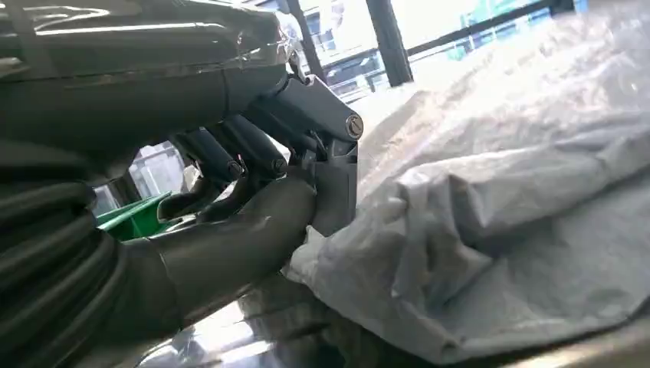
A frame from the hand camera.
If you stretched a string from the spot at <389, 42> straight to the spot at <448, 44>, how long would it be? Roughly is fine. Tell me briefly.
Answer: Straight line: 0.5 m.
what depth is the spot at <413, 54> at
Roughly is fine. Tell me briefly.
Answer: 2.6 m.
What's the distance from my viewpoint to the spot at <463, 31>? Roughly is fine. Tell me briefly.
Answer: It's roughly 2.6 m from the lens.
